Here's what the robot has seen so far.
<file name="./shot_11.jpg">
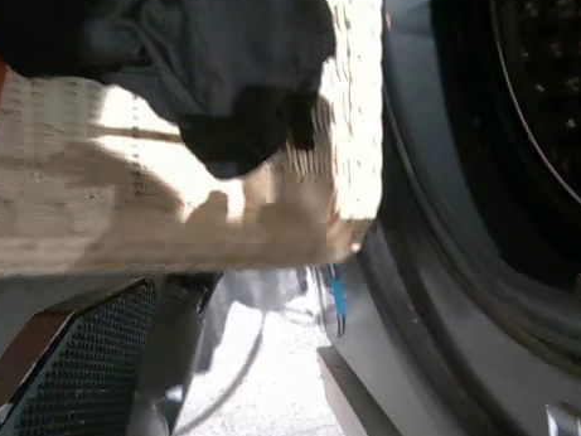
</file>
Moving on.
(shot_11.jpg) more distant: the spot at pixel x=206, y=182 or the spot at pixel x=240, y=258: The spot at pixel x=206, y=182
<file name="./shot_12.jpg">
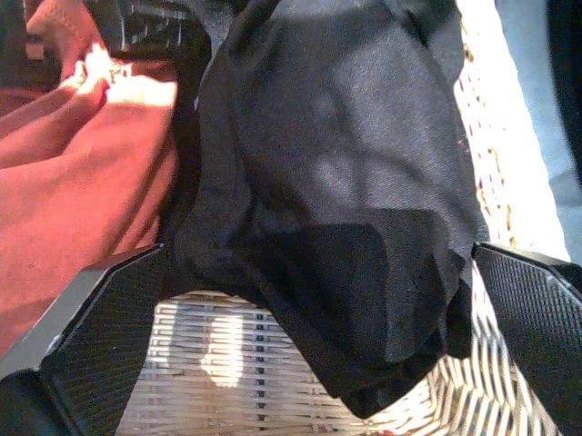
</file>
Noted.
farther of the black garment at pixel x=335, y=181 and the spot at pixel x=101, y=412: The black garment at pixel x=335, y=181
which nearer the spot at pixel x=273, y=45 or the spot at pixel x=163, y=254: The spot at pixel x=163, y=254
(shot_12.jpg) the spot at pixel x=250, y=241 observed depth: 140 mm
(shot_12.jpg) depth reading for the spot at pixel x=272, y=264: 136 mm
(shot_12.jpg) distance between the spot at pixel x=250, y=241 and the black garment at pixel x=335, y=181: 42 mm
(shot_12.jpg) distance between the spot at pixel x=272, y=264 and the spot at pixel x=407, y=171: 60 mm
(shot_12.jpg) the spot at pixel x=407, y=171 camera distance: 121 mm
